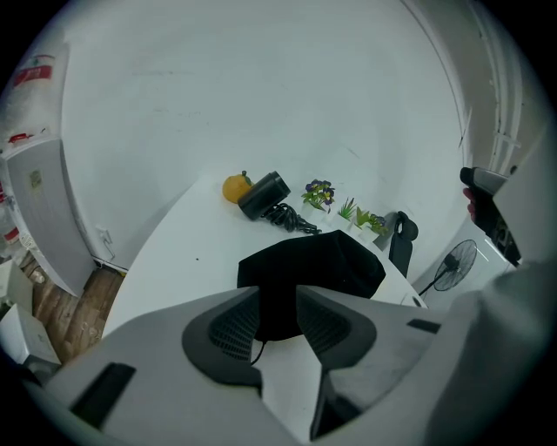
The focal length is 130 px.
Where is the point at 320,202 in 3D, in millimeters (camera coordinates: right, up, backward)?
(141, 67, -418)

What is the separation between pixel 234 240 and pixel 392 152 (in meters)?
0.788

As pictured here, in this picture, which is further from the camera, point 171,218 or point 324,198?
point 324,198

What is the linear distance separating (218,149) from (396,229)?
1.163m

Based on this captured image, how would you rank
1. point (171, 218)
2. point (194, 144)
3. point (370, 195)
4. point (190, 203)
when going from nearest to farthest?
1. point (171, 218)
2. point (190, 203)
3. point (194, 144)
4. point (370, 195)

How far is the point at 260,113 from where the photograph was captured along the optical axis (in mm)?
326

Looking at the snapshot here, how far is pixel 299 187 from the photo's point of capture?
495 millimetres

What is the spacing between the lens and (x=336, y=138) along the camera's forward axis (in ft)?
1.338

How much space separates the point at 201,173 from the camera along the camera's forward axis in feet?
1.271

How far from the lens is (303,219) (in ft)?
1.188

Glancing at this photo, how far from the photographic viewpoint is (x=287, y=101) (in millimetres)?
317

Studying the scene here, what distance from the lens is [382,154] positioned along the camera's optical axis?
47.7 cm

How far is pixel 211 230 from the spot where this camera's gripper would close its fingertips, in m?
0.200

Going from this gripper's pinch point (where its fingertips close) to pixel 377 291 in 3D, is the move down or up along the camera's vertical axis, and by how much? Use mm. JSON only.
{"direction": "down", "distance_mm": 149}

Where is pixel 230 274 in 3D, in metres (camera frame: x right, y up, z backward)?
(-0.074, -0.081, -0.190)

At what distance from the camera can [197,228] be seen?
9.21 inches

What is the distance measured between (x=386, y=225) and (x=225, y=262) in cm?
104.7

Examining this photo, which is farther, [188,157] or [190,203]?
[188,157]

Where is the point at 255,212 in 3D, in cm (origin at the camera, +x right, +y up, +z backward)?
(-5.3, 2.3, -30.7)

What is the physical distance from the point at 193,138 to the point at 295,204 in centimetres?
42.7

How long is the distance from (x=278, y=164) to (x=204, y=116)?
277mm

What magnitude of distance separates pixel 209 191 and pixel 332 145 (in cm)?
45.3

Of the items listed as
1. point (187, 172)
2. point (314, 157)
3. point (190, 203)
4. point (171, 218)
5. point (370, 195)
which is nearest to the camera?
point (171, 218)

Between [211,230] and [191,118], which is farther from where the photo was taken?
[191,118]

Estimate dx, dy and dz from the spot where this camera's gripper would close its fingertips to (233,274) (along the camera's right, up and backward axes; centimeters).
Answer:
(-7.7, -2.9, -8.3)

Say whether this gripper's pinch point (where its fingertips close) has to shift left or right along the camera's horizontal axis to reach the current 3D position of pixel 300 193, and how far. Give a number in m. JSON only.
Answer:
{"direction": "right", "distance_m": 0.082}

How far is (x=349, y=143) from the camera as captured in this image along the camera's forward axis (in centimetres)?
42.6
